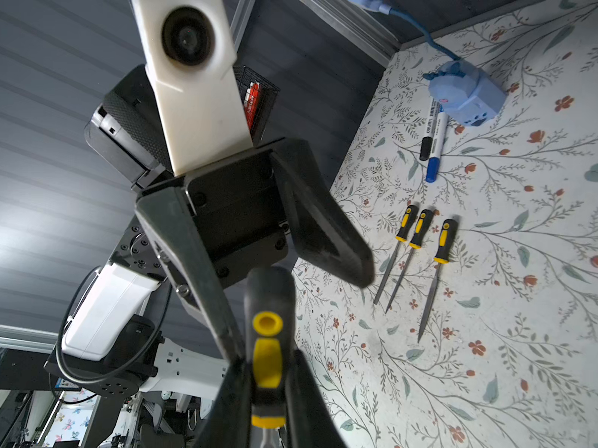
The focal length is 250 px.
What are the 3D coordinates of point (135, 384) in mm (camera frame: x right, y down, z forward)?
(-233, 213, 336)

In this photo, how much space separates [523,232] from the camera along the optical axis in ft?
1.086

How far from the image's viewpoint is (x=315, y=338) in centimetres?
58.2

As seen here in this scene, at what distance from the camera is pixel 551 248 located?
1.005ft

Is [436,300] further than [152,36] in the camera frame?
Yes

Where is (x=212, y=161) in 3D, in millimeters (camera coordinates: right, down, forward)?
(-49, -33, 134)

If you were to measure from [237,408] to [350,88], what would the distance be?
73.3cm

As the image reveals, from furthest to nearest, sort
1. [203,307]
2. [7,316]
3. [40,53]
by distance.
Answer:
[7,316] > [40,53] > [203,307]

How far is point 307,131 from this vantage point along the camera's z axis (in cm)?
67.0

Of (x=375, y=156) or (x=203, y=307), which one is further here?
(x=375, y=156)

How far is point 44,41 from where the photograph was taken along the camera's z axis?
0.423 metres

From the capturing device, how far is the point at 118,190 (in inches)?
21.49

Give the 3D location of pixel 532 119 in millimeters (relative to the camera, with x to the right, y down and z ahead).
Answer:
(299, -127, 360)

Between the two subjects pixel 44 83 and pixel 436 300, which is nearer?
pixel 436 300

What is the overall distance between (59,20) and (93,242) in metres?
0.432

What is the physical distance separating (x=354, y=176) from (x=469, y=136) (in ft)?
0.831

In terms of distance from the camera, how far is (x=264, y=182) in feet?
0.474

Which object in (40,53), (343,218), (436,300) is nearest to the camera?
(343,218)

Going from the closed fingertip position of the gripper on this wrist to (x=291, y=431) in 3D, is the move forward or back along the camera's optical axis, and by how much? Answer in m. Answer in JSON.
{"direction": "back", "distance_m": 0.034}

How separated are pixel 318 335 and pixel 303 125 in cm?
48.4

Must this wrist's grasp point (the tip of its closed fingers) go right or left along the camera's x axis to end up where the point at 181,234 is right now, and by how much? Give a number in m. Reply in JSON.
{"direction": "left", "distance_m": 0.041}

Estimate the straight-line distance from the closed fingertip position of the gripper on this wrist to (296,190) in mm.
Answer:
74

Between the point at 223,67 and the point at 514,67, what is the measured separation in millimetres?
465

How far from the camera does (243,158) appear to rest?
132mm

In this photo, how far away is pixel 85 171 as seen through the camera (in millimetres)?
511

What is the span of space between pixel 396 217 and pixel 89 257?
0.711m

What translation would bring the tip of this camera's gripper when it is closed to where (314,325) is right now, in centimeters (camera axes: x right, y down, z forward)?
(4.2, 17.3, 50.7)
